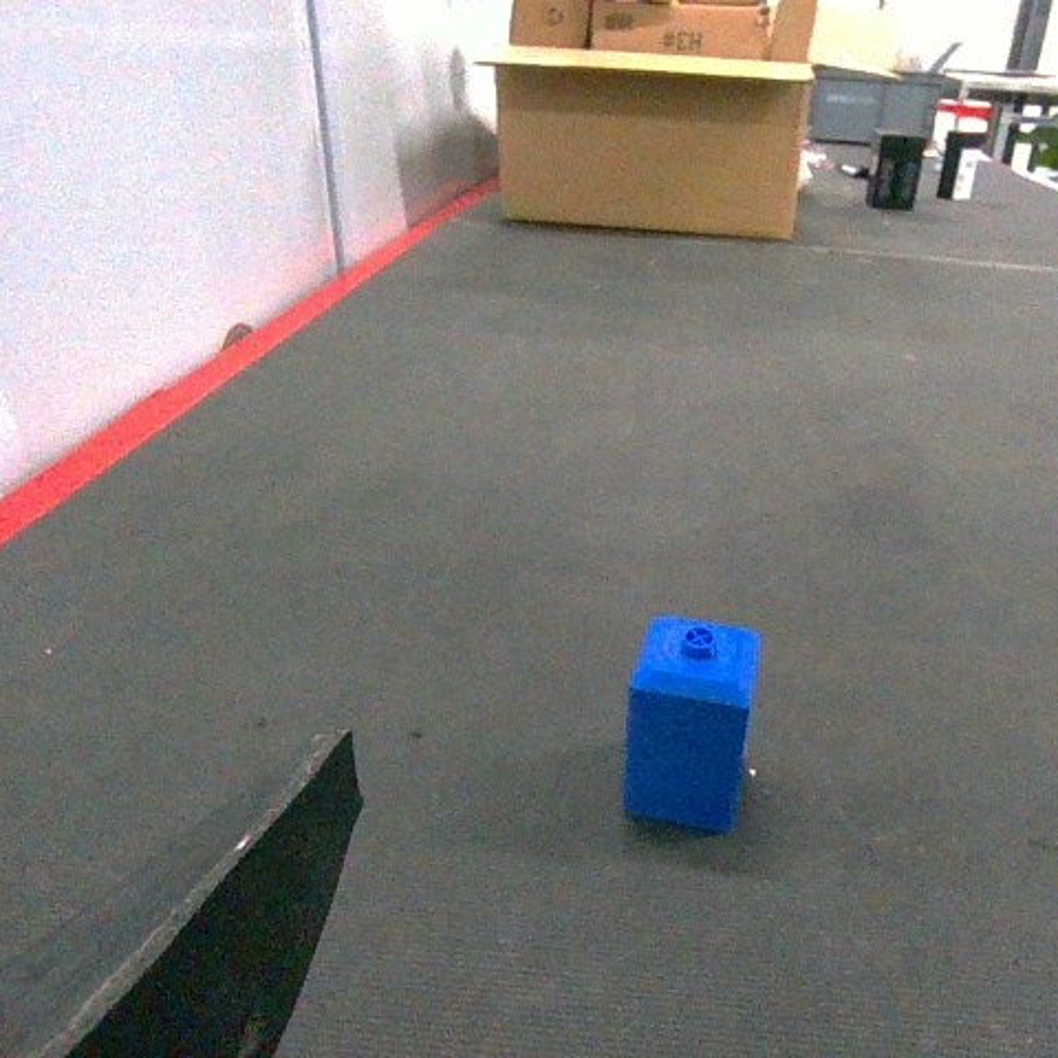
Give your best guess for how wide the blue block at (x=693, y=677) is. I need it in cm. Tell me briefly. The real width of the blue block at (x=693, y=677) is roughly 4.4cm.
Length of the blue block at (x=693, y=677)? I need it in cm. Tell me briefly. Along its longest axis, the blue block at (x=693, y=677) measures 8.3cm.
